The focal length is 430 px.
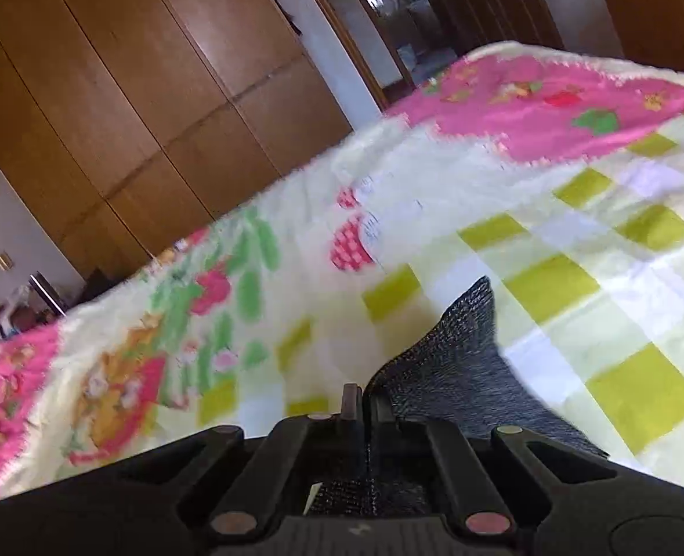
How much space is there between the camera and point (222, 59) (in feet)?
5.90

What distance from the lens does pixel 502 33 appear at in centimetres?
216.8

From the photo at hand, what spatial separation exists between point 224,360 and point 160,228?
1831 mm

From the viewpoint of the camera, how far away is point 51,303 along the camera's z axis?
1463 mm

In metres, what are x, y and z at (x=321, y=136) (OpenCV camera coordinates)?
(-0.107, -0.705, 2.074)

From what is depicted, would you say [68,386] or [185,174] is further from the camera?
[185,174]

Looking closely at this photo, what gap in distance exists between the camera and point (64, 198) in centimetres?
192.1

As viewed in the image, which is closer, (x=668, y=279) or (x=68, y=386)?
(x=668, y=279)

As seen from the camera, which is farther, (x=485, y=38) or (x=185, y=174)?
(x=485, y=38)

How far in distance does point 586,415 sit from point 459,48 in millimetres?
3700

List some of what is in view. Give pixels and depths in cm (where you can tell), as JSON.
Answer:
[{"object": "checked quilt", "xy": [647, 252], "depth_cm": 26.9}, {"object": "pants", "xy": [449, 356]}]

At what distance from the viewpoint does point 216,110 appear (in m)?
1.90

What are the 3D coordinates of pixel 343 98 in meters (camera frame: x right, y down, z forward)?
(0.000, -0.930, 2.117)

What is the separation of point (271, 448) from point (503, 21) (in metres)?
2.68

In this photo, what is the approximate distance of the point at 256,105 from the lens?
194.1 cm

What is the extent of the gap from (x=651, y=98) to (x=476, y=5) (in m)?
2.29

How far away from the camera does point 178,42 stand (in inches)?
67.27

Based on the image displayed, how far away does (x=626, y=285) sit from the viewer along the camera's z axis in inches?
10.08
